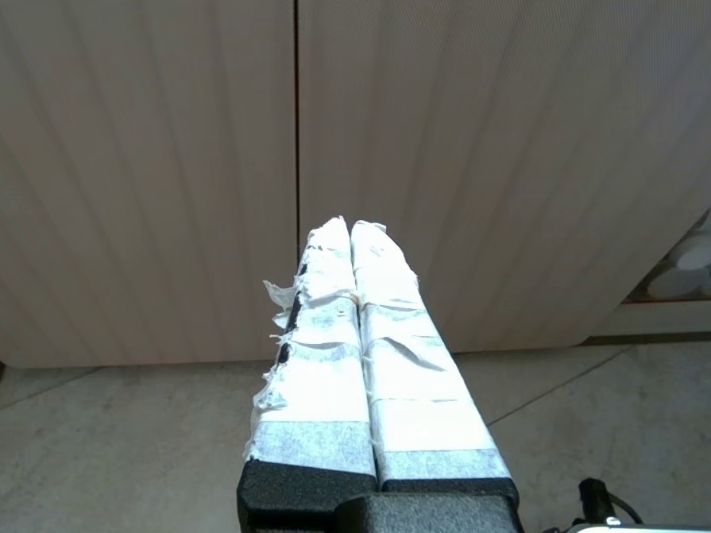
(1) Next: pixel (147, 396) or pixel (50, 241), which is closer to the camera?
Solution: pixel (50, 241)
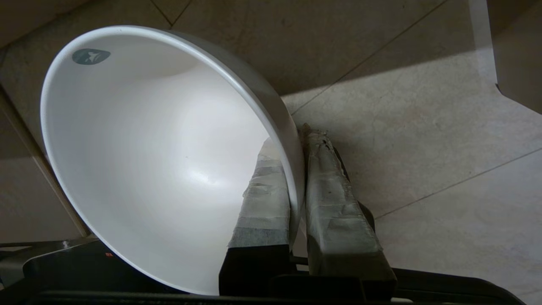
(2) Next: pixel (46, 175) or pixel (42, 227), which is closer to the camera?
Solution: pixel (46, 175)
